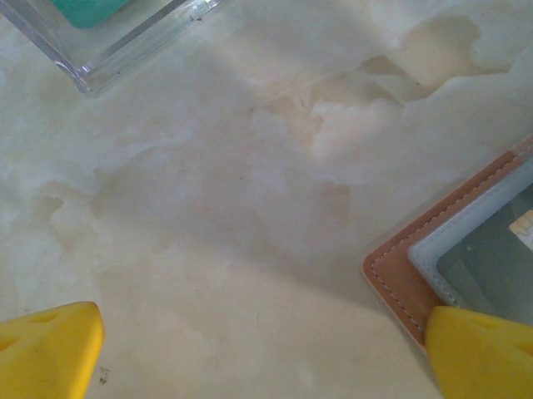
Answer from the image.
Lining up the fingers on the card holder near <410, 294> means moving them 4 cm right and 0 cm up.
